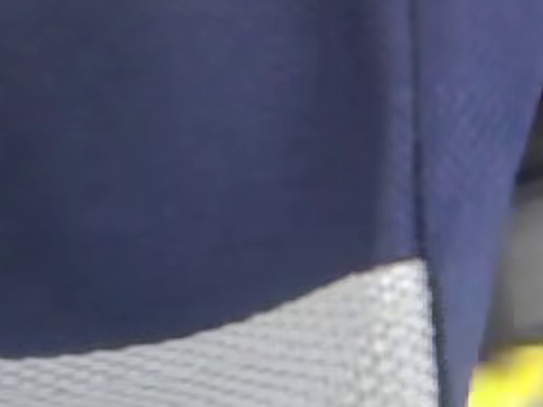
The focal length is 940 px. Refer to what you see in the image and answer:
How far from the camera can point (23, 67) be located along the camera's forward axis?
131 mm

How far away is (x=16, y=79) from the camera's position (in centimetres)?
13.1

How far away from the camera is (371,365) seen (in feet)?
0.33

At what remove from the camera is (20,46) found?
13.1 centimetres

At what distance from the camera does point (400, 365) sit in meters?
0.10

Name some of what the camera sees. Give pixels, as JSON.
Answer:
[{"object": "grey webbing handle", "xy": [102, 404]}]

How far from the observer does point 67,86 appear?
12.9 centimetres

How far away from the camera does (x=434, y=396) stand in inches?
3.97

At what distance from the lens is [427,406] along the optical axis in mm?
101
